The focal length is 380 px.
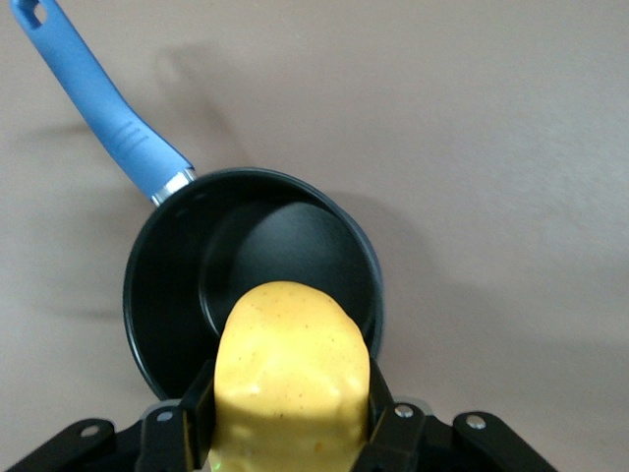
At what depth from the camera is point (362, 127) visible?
0.943 ft

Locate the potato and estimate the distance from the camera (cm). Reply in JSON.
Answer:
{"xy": [291, 369], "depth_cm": 11.5}

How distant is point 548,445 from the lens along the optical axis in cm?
26.1

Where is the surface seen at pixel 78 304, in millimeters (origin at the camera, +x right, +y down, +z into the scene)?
(-228, 64, 360)

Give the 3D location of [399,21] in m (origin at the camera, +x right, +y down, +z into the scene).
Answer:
(0.061, -0.160, 0.279)

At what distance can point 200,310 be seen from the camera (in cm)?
30.9

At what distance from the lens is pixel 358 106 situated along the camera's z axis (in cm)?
28.8

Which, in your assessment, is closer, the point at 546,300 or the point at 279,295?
the point at 279,295

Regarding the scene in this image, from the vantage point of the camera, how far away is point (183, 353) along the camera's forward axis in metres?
0.280

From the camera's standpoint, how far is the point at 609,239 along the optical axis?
249 millimetres

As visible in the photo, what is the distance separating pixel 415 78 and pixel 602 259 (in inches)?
7.03

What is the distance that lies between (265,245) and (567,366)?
0.762 ft

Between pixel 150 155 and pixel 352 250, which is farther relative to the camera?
pixel 352 250

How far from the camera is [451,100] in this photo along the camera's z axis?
271 mm

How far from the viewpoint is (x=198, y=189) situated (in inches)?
9.20

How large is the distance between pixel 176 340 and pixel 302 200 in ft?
0.459

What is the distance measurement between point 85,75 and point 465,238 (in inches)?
10.69

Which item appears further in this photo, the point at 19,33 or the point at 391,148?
the point at 19,33
